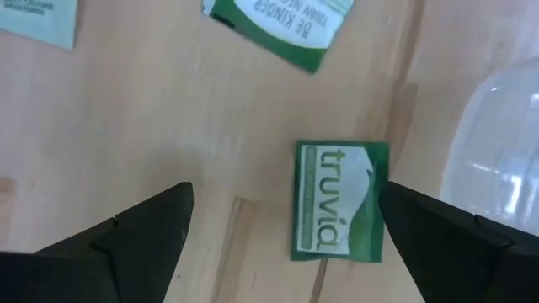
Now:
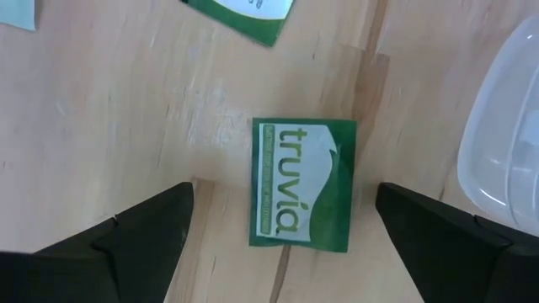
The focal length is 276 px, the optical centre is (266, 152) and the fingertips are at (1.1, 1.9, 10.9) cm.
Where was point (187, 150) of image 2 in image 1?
[230, 170]
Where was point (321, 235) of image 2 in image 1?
[357, 247]
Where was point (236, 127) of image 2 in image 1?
[279, 148]
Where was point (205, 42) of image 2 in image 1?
[251, 67]
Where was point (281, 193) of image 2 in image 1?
[322, 210]
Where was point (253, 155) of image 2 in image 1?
[295, 175]
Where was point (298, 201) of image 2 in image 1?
[337, 217]
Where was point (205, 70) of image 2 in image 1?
[250, 93]
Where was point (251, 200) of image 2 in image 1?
[293, 218]
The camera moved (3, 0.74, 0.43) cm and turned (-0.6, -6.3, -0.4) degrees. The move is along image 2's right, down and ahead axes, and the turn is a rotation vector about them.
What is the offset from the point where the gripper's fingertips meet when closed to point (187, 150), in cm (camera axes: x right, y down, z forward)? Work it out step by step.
Match in image 1: (230, 170)
Lens distortion: small
Corrected for the turn = (230, 170) rotated by (0.6, 6.3, 0.4) degrees = (260, 167)
Parallax in x = 260 - 187 = 73 px
Pixels from centre = 260 - 266 = -6 px
Depth = (focal length · move right - pixels from centre · move ahead) / parallax = (276 · 3 - (-6) · 0.43) / 73 = (828 - (-2.58)) / 73 = 830.58 / 73 = 11.4 cm
Right of the camera = (x - centre x) · depth / focal length = (187 - 266) · 11.4 / 276 = -3.3 cm
Down from the camera = (y - centre y) · depth / focal length = (150 - 152) · 11.4 / 276 = -0.1 cm
From the fingertips = (right, down, depth) - fingertips = (-3.3, -0.1, 11.4) - (1.1, 1.9, 10.9) = (-4.4, -2.0, 0.5) cm
Would closing now pinch that exact spot? maybe
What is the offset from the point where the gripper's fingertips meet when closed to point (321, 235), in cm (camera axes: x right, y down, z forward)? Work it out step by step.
Match in image 1: (357, 247)
Lens distortion: small
Corrected for the turn = (357, 247) rotated by (0.6, 6.3, 0.4) degrees = (391, 249)
Parallax in x = 391 - 321 = 70 px
Pixels from centre = 391 - 266 = 125 px
Depth = (focal length · move right - pixels from centre · move ahead) / parallax = (276 · 3 - 125 · 0.43) / 70 = (828 - 53.75) / 70 = 774.25 / 70 = 11.1 cm
Right of the camera = (x - centre x) · depth / focal length = (321 - 266) · 11.1 / 276 = 2.2 cm
Down from the camera = (y - centre y) · depth / focal length = (235 - 152) · 11.1 / 276 = 3.3 cm
From the fingertips = (right, down, depth) - fingertips = (2.2, 3.3, 11.1) - (1.1, 1.9, 10.9) = (1.1, 1.4, 0.2) cm
Would closing now pinch that exact spot? maybe
